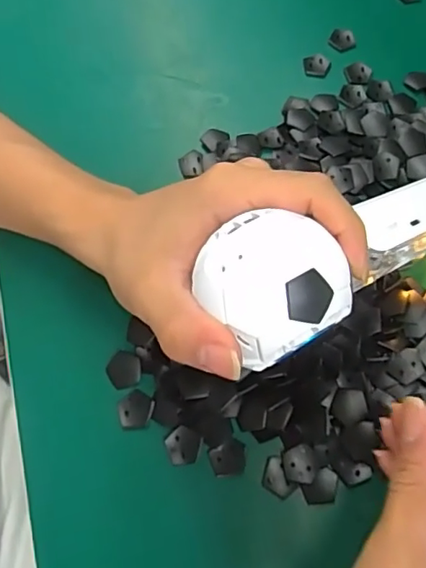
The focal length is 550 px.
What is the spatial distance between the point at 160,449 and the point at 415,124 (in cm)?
24.8

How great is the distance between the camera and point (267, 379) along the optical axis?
0.949 ft

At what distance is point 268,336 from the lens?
200 mm

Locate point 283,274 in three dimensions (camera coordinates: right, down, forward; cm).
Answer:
(2.6, -0.4, 19.6)

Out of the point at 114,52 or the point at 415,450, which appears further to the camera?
the point at 114,52

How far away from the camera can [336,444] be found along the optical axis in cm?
28.5

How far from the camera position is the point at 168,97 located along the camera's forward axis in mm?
373

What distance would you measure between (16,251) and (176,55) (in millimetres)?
176

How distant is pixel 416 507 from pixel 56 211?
20.5 cm

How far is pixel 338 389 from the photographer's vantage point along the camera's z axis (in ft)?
0.949

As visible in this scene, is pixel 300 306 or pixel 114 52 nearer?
pixel 300 306

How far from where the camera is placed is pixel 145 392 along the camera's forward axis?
1.009ft

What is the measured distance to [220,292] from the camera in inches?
7.96

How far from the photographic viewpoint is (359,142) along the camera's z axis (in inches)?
13.44

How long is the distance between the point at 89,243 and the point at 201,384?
93 millimetres

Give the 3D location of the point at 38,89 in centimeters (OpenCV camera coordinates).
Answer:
(-12.4, -14.0, 39.6)

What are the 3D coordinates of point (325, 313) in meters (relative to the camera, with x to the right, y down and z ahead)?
(0.041, 0.010, 0.200)

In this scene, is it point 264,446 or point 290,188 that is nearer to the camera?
point 290,188

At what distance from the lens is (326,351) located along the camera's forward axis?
11.36 inches

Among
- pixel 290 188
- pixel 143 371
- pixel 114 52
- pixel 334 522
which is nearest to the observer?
pixel 290 188

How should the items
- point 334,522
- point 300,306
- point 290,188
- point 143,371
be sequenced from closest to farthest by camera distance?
point 300,306
point 290,188
point 334,522
point 143,371

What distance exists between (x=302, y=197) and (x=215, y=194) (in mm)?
37

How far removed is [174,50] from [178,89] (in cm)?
3.5
